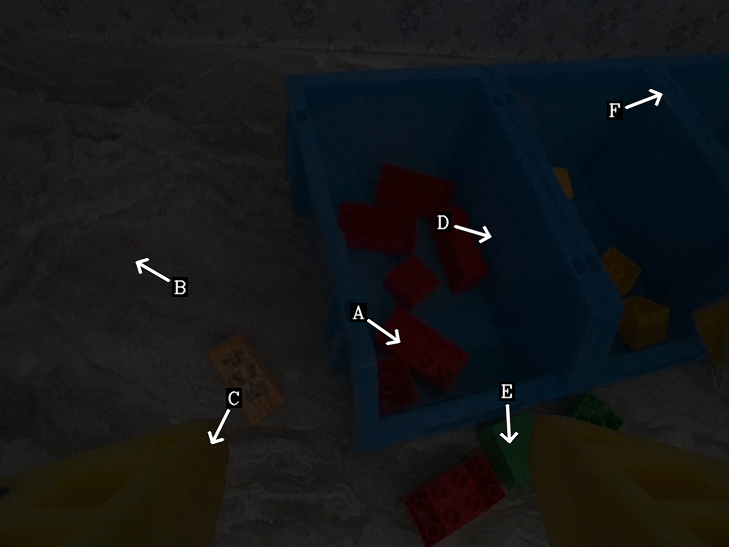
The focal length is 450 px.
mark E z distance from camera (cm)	29.6
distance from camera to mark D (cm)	34.7
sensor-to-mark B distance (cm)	34.2
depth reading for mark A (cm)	32.3
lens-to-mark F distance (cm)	35.5
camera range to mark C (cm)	8.6
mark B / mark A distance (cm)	20.8
